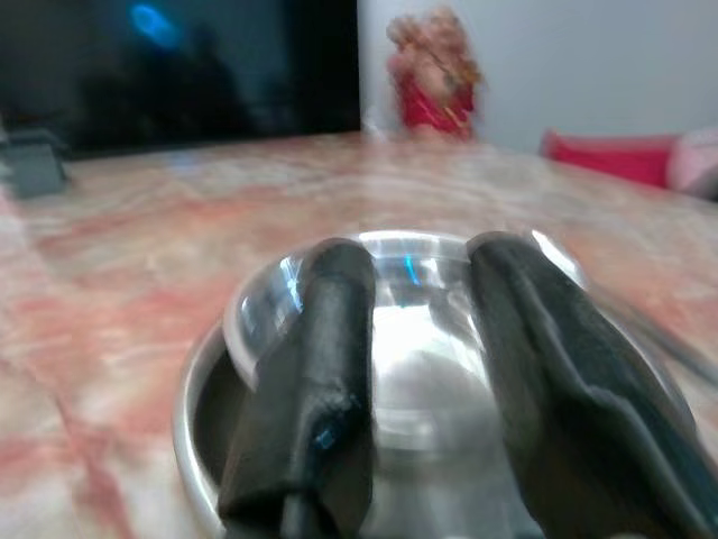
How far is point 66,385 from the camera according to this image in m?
0.241

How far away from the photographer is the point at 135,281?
0.355 m

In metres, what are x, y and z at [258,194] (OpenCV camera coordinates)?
(-0.132, -0.094, 0.580)

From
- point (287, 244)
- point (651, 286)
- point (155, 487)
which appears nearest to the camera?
point (155, 487)

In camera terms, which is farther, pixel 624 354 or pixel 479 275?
pixel 479 275

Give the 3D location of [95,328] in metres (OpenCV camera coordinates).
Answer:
(-0.173, 0.039, 0.293)

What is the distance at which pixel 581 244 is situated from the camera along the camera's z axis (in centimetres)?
41.1

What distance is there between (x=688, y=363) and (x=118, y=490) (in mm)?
288

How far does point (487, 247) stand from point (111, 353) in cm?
25.2

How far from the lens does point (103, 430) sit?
210mm

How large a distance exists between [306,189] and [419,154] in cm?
29.5

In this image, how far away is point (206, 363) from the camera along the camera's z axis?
20.0cm

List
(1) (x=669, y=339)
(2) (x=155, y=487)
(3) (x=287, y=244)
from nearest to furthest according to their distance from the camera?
1. (2) (x=155, y=487)
2. (1) (x=669, y=339)
3. (3) (x=287, y=244)

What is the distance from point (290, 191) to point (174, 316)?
31.5cm

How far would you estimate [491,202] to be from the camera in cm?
53.0

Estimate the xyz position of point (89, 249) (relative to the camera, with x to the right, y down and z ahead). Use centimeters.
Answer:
(-25.4, -1.7, 41.8)

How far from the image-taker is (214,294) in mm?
331

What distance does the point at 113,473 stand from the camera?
0.616ft

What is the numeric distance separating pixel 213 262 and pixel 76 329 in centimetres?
11.9

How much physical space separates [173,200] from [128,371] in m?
0.358

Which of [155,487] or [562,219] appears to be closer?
[155,487]

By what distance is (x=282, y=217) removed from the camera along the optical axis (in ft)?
1.615

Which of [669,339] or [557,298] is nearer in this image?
[557,298]
